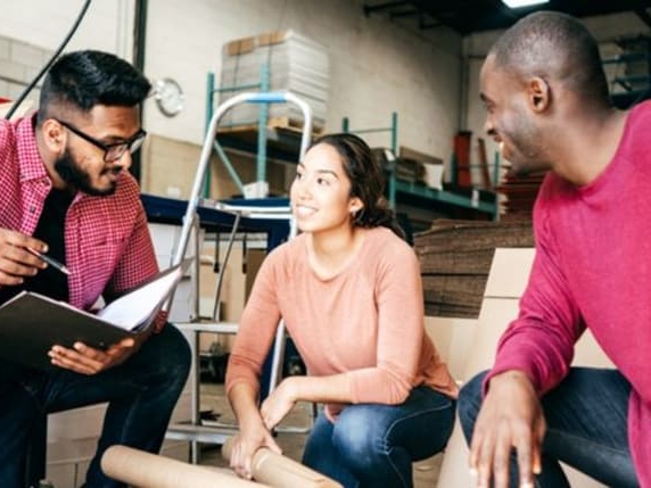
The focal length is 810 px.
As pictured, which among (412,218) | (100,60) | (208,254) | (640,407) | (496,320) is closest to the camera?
(640,407)

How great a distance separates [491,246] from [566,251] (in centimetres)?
172

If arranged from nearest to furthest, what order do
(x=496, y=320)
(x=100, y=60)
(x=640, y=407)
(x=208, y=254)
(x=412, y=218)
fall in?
1. (x=640, y=407)
2. (x=100, y=60)
3. (x=496, y=320)
4. (x=208, y=254)
5. (x=412, y=218)

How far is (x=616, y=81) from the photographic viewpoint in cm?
827

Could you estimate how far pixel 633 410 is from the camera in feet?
4.05

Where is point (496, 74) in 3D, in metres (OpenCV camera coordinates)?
(0.26, -0.26, 1.24)

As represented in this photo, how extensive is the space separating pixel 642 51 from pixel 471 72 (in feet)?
7.45

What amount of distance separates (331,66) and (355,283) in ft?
20.6

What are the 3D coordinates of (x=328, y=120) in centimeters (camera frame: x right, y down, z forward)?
(3, -118, 764)

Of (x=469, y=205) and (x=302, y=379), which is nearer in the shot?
(x=302, y=379)

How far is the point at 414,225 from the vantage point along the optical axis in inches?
353

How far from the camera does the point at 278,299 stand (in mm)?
1841

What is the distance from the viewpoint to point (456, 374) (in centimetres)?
252

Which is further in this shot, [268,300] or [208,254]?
[208,254]

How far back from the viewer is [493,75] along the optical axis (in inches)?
49.1

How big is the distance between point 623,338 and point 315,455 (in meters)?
0.83

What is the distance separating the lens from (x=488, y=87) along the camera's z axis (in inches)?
49.6

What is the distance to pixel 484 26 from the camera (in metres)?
9.91

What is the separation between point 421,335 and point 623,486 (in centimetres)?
53

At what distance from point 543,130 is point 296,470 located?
683 mm

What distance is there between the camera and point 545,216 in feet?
4.36

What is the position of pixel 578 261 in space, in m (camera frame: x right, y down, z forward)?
(0.39, 0.03, 1.25)

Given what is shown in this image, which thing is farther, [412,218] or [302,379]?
[412,218]
